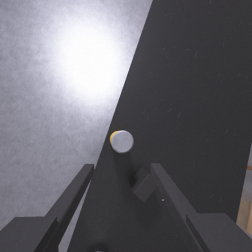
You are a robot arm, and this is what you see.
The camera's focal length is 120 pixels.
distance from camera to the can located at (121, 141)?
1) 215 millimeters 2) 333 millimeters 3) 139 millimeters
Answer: 2
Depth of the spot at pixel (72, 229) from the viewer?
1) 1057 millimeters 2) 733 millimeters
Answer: 1
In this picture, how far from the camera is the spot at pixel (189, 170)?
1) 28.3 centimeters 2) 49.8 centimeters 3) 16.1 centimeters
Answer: 2
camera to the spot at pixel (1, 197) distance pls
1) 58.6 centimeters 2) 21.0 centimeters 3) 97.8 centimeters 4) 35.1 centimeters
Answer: 3
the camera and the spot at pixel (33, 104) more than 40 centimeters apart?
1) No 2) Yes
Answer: 2
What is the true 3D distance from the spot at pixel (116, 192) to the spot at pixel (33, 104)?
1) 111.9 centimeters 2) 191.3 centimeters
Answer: 1
